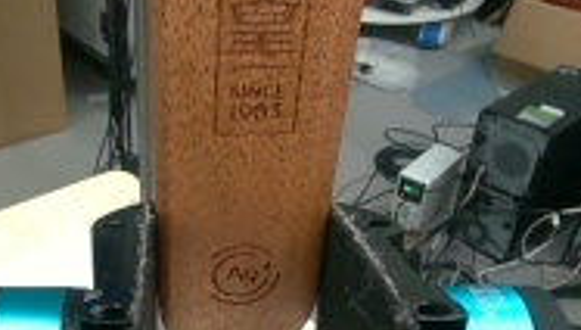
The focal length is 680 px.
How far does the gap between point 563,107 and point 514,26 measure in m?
1.039

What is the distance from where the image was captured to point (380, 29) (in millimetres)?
2943

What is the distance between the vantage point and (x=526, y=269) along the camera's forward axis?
1.702 meters

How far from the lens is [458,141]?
89.57 inches

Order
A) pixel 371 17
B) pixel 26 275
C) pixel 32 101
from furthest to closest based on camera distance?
pixel 371 17, pixel 32 101, pixel 26 275

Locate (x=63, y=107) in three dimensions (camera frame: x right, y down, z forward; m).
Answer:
(-0.725, -0.188, 2.105)

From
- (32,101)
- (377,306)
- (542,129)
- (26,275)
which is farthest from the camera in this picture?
(32,101)

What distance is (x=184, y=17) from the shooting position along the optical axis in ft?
0.272

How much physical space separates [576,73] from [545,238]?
421 millimetres

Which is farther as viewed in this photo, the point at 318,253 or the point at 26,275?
the point at 26,275

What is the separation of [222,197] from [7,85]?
204.9cm

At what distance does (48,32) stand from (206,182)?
2.039m

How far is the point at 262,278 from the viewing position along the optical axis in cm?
10.0

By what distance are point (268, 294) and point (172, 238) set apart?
1.7 centimetres

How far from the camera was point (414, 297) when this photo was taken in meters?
0.079

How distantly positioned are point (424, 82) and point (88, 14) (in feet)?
4.083

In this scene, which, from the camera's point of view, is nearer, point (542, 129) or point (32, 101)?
point (542, 129)

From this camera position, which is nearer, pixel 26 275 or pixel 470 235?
pixel 26 275

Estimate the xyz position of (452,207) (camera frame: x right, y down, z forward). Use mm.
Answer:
(392, 109, 1772)

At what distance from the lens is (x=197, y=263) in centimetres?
9.6

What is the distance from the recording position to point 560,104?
1673mm

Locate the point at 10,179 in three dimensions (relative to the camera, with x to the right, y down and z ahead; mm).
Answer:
(-813, 36, 1872)

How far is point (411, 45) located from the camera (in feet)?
9.593
